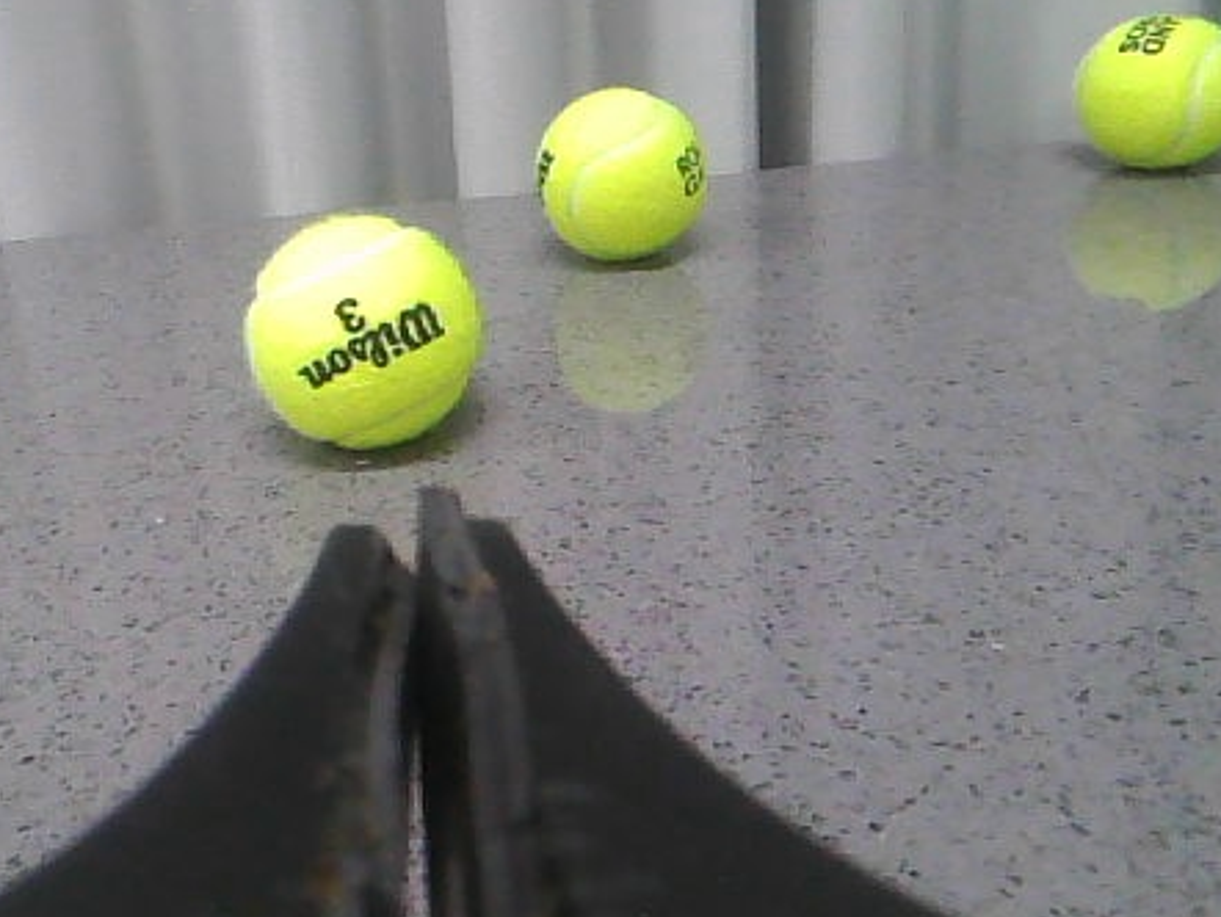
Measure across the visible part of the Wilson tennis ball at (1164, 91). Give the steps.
Physical size ≈ 6.4 cm
Endpoints: (1164, 15), (1164, 167)
Size in pixels = 167 − 15 = 152 px
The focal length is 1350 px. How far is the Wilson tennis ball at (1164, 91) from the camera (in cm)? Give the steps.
Depth = focal length × physical size / size in pixels = 1350 × 6.4 / 152 = 56.8 cm
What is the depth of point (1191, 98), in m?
0.565
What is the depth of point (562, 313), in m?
0.494
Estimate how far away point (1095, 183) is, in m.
0.585
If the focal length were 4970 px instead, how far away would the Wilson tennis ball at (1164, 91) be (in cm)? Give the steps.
Depth = focal length × physical size / size in pixels = 4970 × 6.4 / 152 = 209.3 cm
